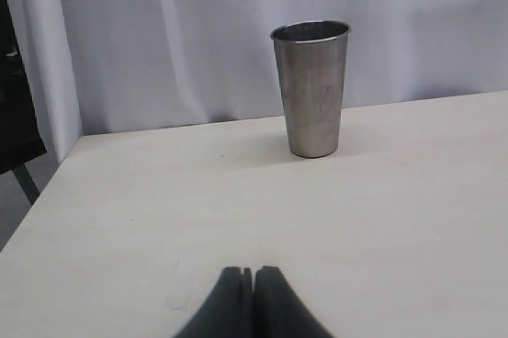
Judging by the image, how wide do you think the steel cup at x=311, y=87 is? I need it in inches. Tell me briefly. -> The steel cup at x=311, y=87 measures 2.8 inches across.
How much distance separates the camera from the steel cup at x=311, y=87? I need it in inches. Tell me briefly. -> The steel cup at x=311, y=87 has a depth from the camera of 19.6 inches.
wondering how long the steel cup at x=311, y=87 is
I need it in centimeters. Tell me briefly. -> Physically, the steel cup at x=311, y=87 is about 16.2 centimeters in length.
